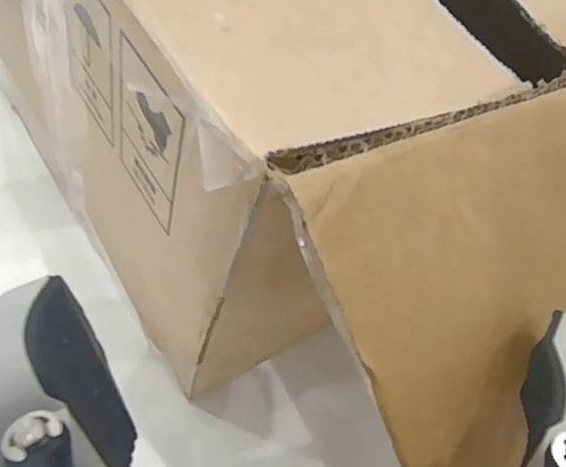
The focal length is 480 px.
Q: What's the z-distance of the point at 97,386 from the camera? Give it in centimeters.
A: Approx. 10.4 cm
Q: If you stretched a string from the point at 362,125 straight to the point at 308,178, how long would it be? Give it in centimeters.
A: Approx. 2.9 cm
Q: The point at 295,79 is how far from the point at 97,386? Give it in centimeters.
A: Approx. 8.6 cm
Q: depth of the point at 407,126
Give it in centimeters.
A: Approx. 12.3 cm
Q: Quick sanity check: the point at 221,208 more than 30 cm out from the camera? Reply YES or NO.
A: NO
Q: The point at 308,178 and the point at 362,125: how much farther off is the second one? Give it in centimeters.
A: Approx. 2.1 cm
